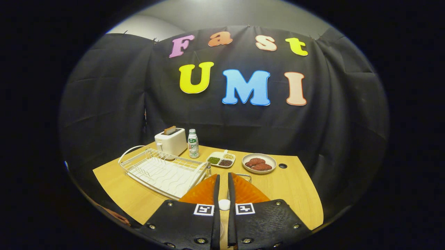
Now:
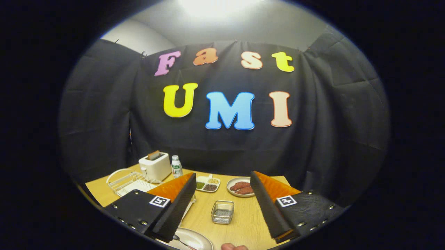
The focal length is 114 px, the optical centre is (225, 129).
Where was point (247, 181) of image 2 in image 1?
[262, 158]
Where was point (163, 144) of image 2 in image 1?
[178, 120]
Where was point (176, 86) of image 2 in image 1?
[192, 66]
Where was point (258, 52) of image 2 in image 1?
[272, 37]
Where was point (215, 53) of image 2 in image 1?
[229, 36]
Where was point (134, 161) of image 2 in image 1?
[149, 140]
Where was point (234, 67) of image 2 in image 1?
[249, 48]
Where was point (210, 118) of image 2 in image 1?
[226, 93]
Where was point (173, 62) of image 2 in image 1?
[187, 45]
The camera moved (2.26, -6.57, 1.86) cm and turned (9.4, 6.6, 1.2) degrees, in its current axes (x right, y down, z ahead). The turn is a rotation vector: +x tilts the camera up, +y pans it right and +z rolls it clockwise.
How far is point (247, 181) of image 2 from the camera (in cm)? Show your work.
In image 1: (262, 158)
Lens distortion: too large to triangulate
Depth ≈ 63.1 cm
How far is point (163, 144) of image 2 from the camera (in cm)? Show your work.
In image 1: (178, 120)
Lens distortion: too large to triangulate
Depth ≈ 83.6 cm
